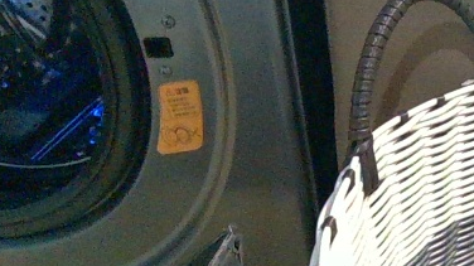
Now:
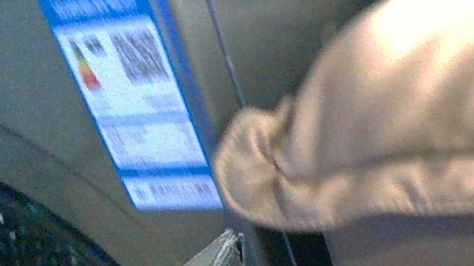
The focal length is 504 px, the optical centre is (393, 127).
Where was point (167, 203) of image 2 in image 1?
out of view
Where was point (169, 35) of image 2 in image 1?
out of view
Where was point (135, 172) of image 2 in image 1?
out of view
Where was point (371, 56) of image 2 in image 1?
out of view
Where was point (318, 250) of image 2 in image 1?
out of view
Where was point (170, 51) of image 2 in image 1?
out of view
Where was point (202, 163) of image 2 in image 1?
out of view
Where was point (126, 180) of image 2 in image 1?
out of view
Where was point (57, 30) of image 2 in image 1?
out of view
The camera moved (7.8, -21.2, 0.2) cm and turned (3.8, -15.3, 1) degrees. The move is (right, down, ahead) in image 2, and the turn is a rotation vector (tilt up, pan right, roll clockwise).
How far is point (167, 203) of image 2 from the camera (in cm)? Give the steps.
Same point in image 1: out of view, so can't triangulate
Depth ≈ 30.3 cm
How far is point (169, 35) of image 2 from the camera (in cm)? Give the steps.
Same point in image 1: out of view, so can't triangulate
Depth ≈ 24.7 cm
